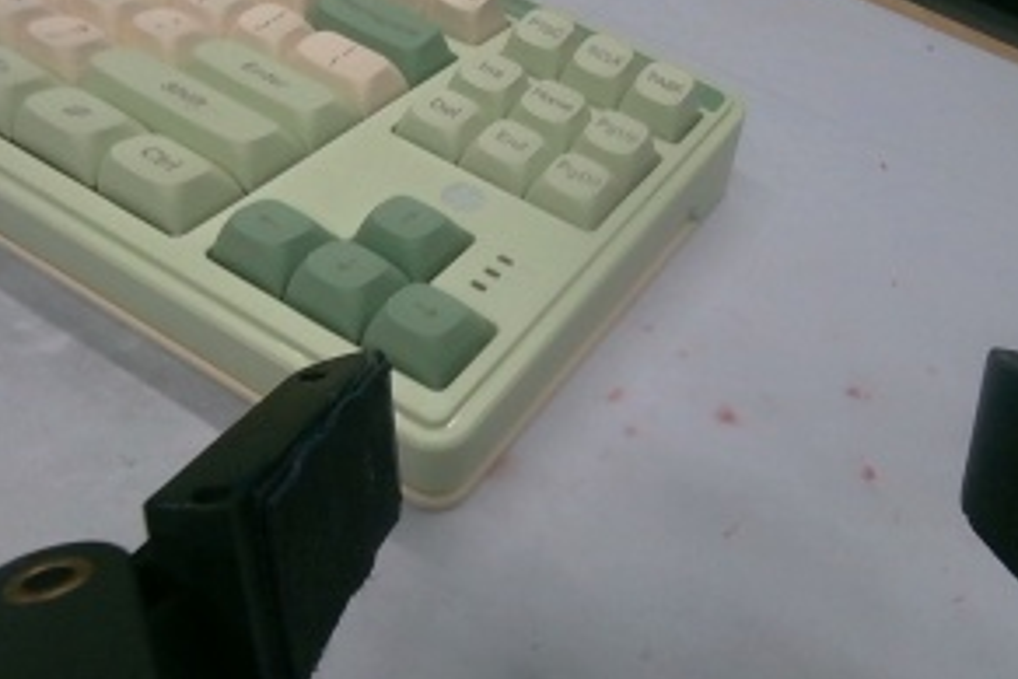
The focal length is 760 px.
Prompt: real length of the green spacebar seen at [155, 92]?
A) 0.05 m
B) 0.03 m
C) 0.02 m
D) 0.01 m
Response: A

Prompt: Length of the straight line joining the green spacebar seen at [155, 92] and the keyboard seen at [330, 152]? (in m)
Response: 0.04 m.

